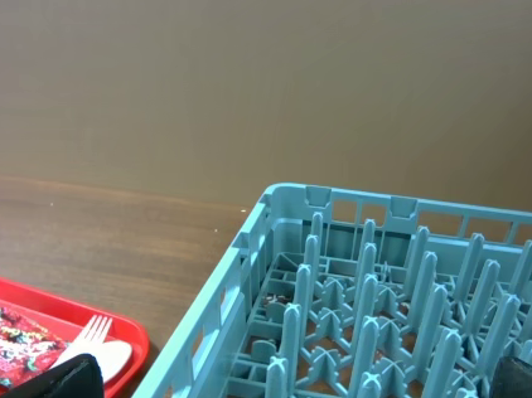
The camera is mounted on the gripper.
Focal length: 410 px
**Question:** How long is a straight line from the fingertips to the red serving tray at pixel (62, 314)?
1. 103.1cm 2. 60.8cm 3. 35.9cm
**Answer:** 3

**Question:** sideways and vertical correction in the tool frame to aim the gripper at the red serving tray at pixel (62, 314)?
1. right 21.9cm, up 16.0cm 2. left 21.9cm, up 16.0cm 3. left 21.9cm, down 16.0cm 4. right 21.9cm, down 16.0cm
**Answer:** 3

